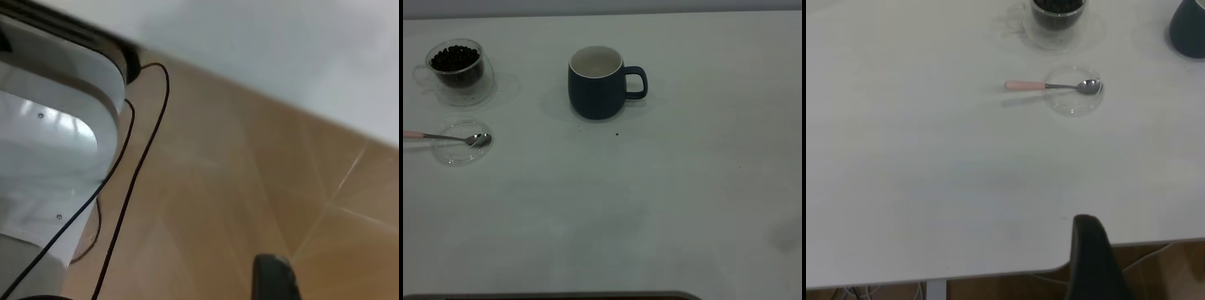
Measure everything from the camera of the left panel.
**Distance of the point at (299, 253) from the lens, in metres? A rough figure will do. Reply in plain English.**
Along the camera's viewing axis, the point at (299, 253) is 1.46m out.

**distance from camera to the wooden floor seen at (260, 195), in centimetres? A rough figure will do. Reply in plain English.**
From the viewpoint of this photo, the wooden floor seen at (260, 195) is 136cm away.

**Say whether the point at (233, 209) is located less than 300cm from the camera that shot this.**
Yep

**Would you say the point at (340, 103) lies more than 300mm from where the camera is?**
Yep

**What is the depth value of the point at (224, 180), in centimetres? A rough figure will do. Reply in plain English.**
The range from the camera to the point at (224, 180) is 133cm.

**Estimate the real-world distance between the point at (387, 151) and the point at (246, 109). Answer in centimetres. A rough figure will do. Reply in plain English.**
The straight-line distance between the point at (387, 151) and the point at (246, 109) is 38cm.

